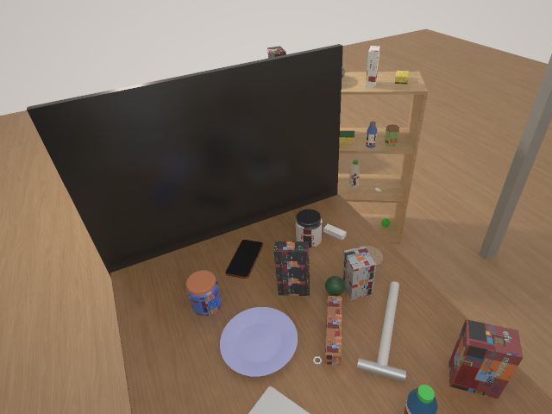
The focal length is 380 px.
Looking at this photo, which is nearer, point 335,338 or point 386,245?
point 335,338

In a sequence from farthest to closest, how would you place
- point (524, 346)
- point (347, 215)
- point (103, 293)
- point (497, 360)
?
point (103, 293) > point (524, 346) > point (347, 215) > point (497, 360)

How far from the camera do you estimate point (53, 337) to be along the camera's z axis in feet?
6.488

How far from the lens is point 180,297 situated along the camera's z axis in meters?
1.128

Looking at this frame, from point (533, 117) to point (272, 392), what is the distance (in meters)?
1.606

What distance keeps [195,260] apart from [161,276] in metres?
0.112

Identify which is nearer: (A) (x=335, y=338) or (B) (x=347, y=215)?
(A) (x=335, y=338)

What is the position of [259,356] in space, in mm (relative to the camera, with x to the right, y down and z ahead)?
(-42, 374, 955)

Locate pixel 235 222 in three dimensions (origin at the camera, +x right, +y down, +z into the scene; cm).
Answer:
(-14.7, 5.8, 136.9)

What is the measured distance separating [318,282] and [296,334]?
7.76 inches

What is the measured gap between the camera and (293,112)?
1.219m

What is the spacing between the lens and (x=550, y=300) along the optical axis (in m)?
1.925

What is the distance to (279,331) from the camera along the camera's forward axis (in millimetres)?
1006

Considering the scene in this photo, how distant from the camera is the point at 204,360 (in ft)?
3.154

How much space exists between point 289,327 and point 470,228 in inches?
72.51

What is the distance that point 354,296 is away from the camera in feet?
3.494

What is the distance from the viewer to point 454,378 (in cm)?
83.7
